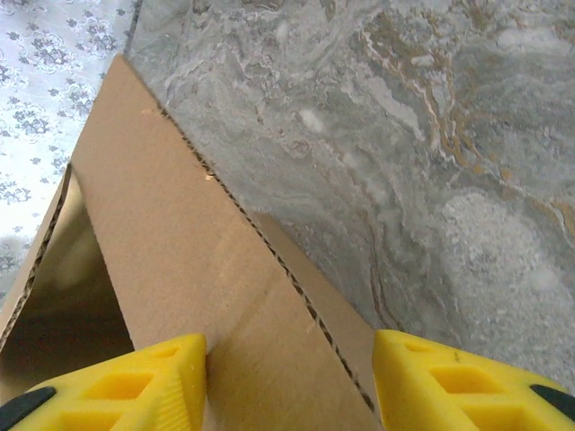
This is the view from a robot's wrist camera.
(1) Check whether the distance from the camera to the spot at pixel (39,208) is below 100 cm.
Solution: yes
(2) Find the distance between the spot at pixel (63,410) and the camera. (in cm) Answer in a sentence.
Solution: From the lens, the spot at pixel (63,410) is about 6.0 cm away.
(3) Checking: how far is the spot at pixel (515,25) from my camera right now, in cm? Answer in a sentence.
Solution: The distance between the lens and the spot at pixel (515,25) is 20.8 cm.
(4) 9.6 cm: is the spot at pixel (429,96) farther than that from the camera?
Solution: yes
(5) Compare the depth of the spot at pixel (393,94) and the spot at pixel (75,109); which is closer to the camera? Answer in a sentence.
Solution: Between the spot at pixel (75,109) and the spot at pixel (393,94), the nearer to the camera turns out to be the spot at pixel (393,94).
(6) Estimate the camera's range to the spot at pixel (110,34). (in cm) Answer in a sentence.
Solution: Along the camera's viewing axis, the spot at pixel (110,34) is 61.3 cm out.
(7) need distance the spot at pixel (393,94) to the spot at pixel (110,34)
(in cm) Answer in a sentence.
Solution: The distance of the spot at pixel (393,94) from the spot at pixel (110,34) is about 58.0 cm.
